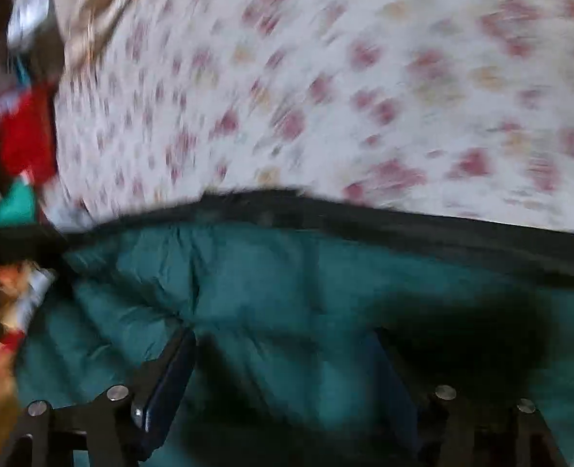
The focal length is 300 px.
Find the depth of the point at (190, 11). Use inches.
12.3 inches.

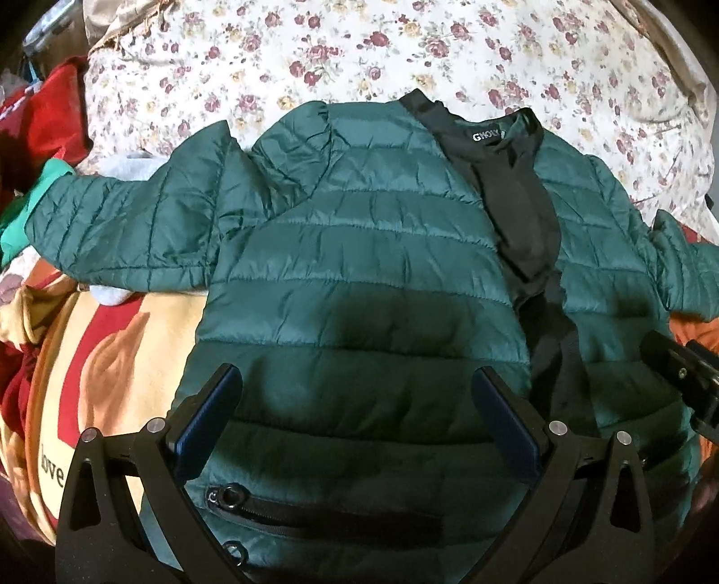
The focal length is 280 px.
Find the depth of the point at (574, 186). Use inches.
8.8 inches.

